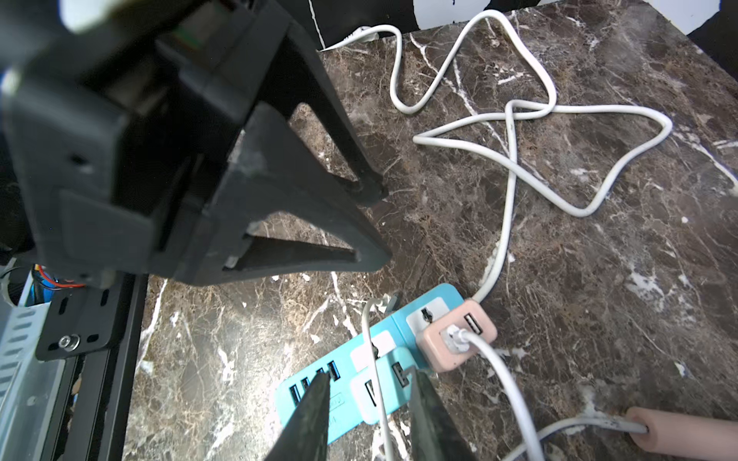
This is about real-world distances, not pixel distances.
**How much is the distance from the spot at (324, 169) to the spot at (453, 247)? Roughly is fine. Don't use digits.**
Twenty centimetres.

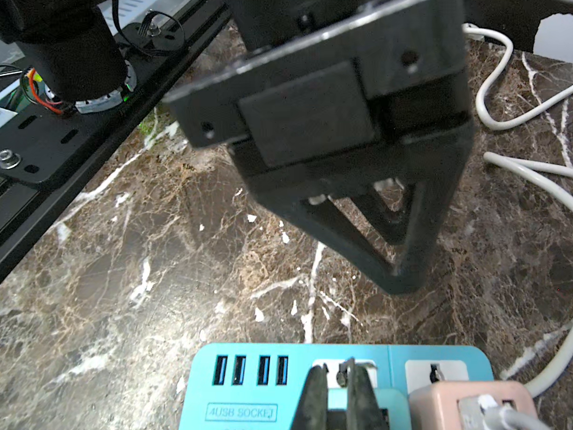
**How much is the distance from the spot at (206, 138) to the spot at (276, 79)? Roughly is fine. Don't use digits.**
Two centimetres.

